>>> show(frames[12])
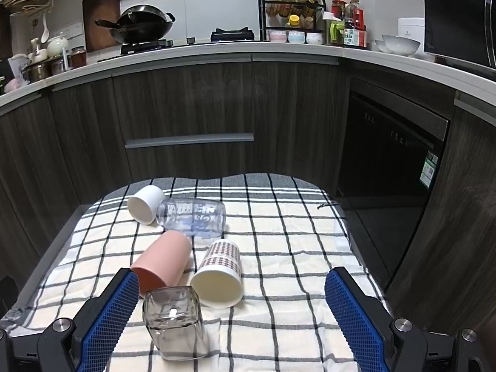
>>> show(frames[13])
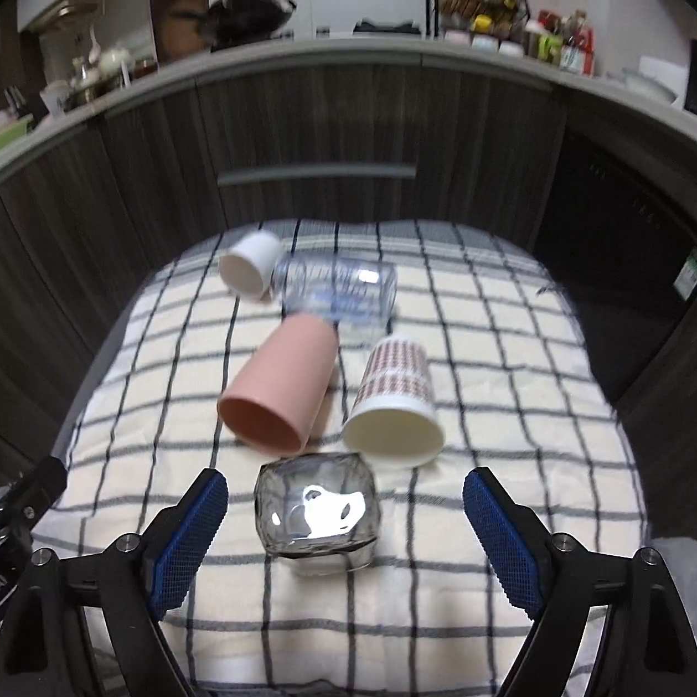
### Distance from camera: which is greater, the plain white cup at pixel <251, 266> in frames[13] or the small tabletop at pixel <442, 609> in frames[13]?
the plain white cup

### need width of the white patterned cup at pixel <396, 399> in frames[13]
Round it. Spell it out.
six centimetres

